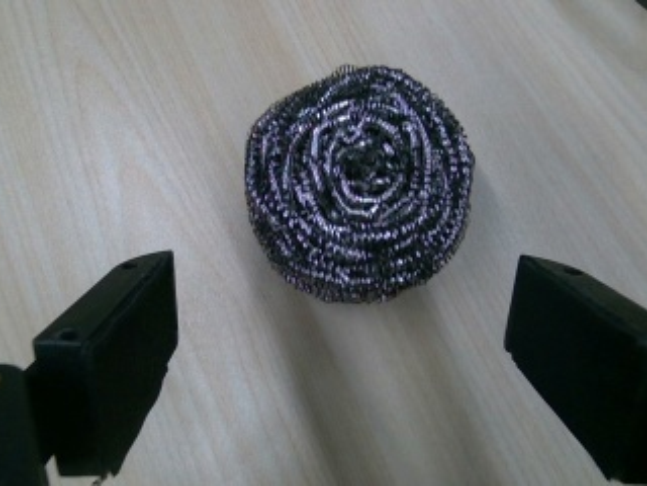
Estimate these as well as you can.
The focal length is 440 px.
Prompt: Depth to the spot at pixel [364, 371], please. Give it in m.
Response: It's roughly 0.135 m from the lens.

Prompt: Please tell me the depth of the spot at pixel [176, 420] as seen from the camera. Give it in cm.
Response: 13.6 cm, roughly.

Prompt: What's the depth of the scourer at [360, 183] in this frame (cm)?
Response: 10.2 cm from the camera.

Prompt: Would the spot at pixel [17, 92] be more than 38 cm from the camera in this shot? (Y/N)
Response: N

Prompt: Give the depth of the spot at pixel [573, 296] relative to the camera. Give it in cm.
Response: It's about 7.1 cm away.

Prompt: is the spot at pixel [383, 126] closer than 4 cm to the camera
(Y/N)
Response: N

